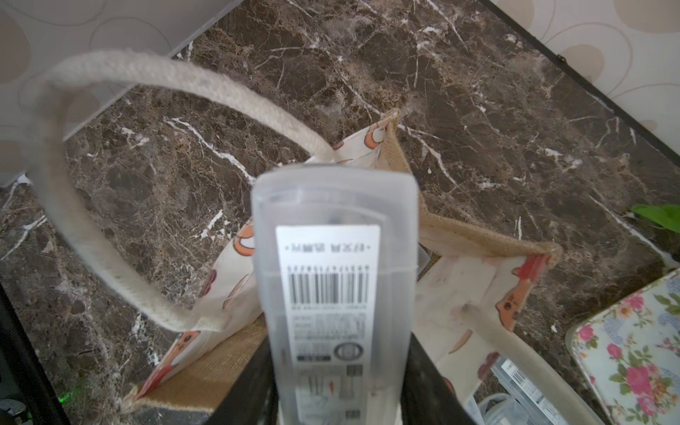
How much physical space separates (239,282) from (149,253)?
8.36 inches

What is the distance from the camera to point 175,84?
0.305 ft

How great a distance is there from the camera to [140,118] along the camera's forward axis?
32.6 centimetres

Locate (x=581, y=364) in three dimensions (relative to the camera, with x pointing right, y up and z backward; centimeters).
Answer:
(24.9, -14.7, -24.4)

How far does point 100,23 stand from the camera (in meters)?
0.315

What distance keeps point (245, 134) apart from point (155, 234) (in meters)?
0.162

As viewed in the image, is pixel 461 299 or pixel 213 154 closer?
pixel 461 299

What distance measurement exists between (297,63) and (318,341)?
1.150ft

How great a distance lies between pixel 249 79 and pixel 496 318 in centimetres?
36.6

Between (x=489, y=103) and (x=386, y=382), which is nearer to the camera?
(x=386, y=382)

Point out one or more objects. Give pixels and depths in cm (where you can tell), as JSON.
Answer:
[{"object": "case", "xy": [333, 265], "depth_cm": 5.9}, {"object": "rope handle", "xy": [113, 67]}]

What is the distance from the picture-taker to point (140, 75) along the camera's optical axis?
0.087 m

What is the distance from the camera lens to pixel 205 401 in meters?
0.129

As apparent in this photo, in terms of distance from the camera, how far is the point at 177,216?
0.298m

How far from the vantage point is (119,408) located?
262mm

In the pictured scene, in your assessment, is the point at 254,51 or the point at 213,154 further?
the point at 254,51

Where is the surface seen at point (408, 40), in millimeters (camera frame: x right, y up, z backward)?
(97, 221, -330)

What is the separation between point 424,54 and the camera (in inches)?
12.79
